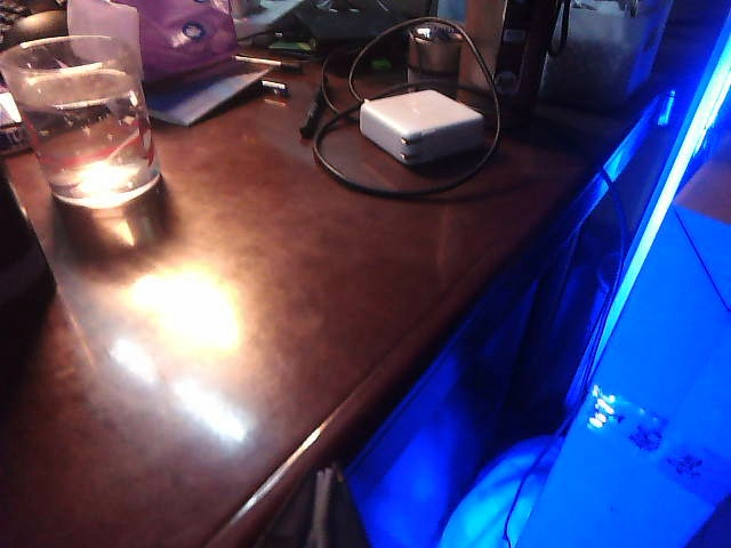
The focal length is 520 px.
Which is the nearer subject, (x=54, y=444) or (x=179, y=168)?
(x=54, y=444)

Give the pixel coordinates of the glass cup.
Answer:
[83,120]

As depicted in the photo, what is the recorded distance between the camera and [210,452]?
20.6 cm

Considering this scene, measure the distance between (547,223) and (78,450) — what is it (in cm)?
30.1

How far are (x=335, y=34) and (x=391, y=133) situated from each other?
244 mm

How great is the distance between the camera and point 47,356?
0.24m

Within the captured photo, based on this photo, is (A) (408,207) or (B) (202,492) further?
(A) (408,207)

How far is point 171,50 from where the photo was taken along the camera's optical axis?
48.5 centimetres

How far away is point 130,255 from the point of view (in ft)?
1.01

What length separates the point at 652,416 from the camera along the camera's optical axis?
38.2 cm

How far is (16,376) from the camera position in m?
0.23

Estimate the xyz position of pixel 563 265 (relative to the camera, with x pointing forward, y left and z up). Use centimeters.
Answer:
(85.9, -31.6, 1.1)

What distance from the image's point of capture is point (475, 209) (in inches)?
14.25

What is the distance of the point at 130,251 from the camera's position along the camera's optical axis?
1.024 feet

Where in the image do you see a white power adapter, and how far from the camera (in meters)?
(422, 125), 0.407 meters

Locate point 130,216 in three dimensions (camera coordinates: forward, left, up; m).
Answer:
(0.344, 0.159, 0.037)

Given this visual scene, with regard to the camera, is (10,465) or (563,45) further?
(563,45)

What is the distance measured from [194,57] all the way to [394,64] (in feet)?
0.73

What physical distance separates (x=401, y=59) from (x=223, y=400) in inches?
19.40
